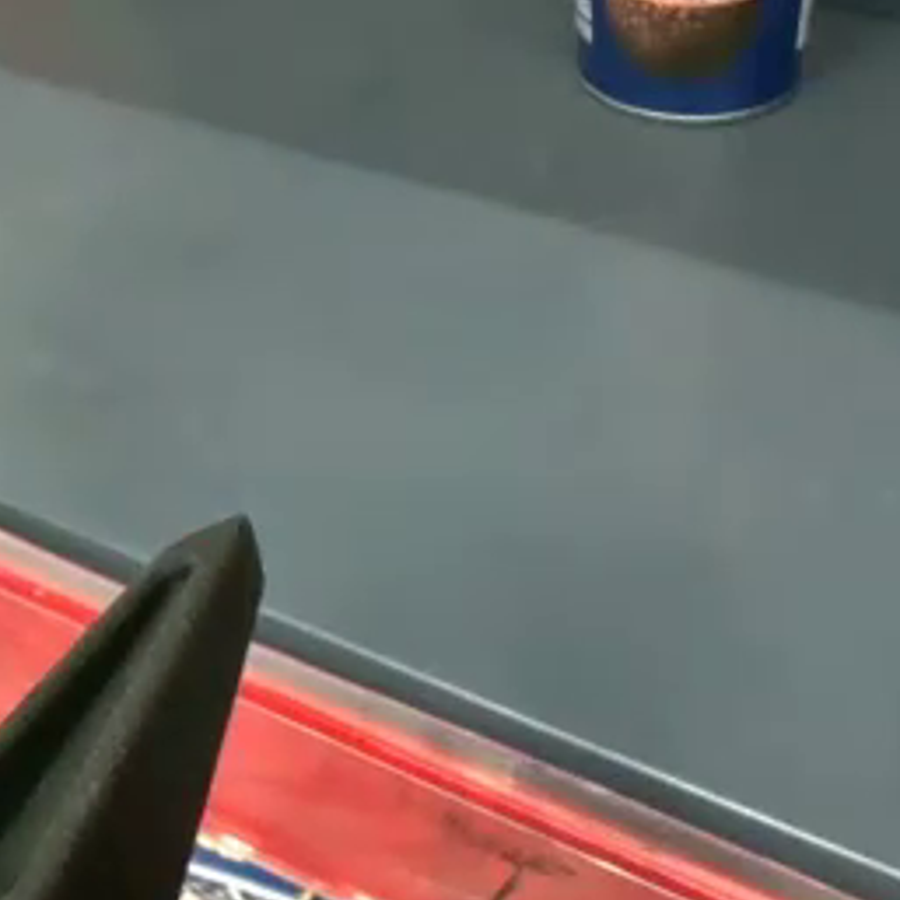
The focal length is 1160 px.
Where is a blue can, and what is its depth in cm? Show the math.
Pixel: (695, 36)
Endpoints: (579, 43), (803, 43)
Size in the image = 803 - 579 = 224 px
Physical size ~ 5.6 cm
Depth = focal length * physical size / size in the image = 1160 * 5.6 / 224 = 29.0 cm
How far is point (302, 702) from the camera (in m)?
0.185
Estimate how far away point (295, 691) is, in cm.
18.6
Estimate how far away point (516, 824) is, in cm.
17.6
